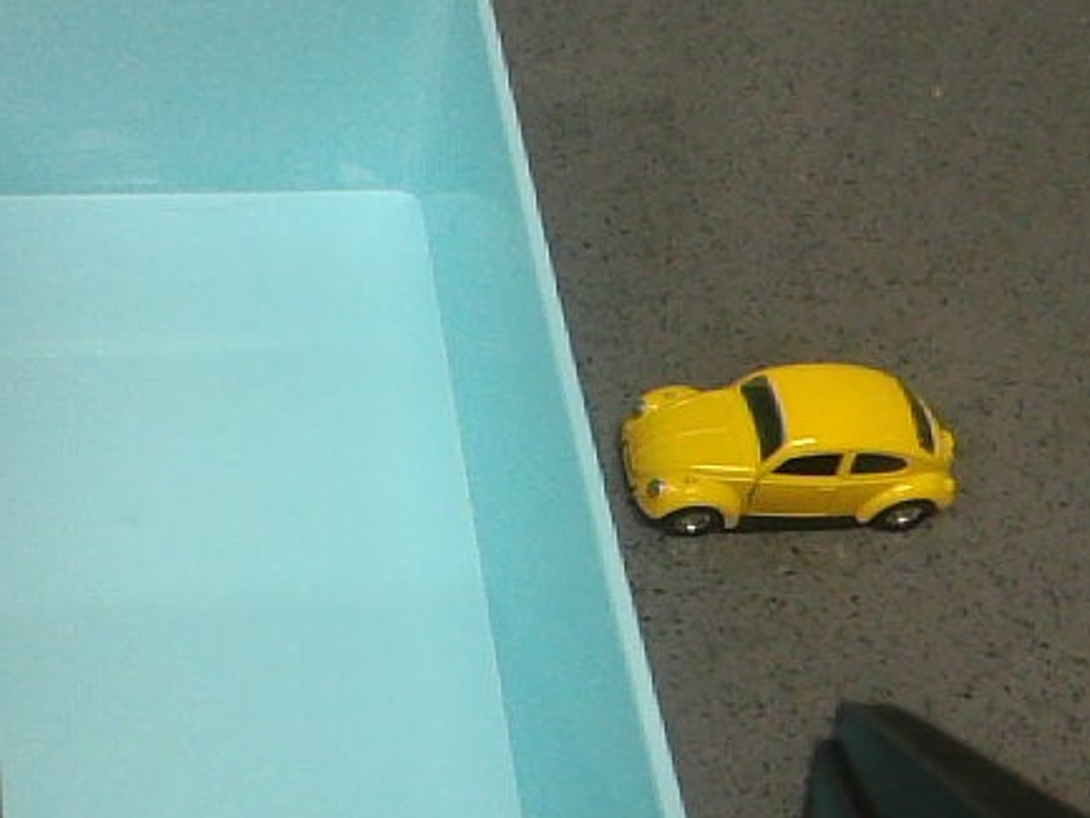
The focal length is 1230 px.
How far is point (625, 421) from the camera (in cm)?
40.2
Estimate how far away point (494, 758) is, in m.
0.342
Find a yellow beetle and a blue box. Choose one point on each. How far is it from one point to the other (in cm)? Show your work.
Yellow beetle: at (816, 439), depth ≈ 36.9 cm
Blue box: at (84, 368), depth ≈ 41.0 cm
Gap in the image plane ≈ 23.0 cm
Depth gap = 41.0 - 36.9 = 4.1 cm
Straight-line distance = √(gap in the image plane² + depth gap²) = √(23.0² + 4.1²) = 23.4 cm
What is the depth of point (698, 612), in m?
0.376
